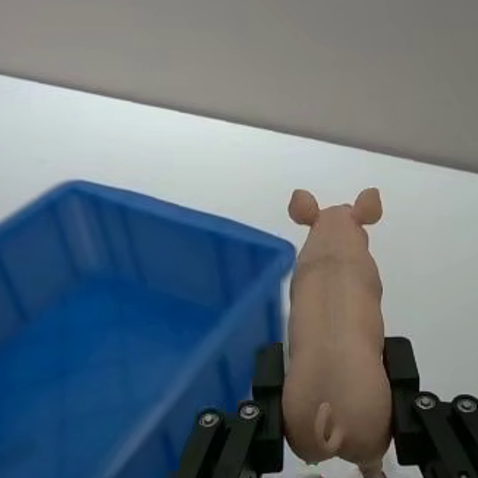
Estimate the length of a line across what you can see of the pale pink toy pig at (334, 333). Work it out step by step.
Physical span ≈ 2.6 cm
Edges: (289, 333), (383, 333)
Span in the image = 383 - 289 = 94 px
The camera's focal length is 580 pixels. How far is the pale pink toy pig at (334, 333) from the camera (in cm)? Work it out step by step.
Depth = focal length * physical span / span in the image = 580 * 2.6 / 94 = 16.0 cm
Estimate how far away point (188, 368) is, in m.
0.26
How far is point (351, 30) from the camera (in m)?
0.51
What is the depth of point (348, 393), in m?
0.15
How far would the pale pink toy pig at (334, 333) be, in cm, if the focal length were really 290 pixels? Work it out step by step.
Depth = focal length * physical span / span in the image = 290 * 2.6 / 94 = 8.0 cm
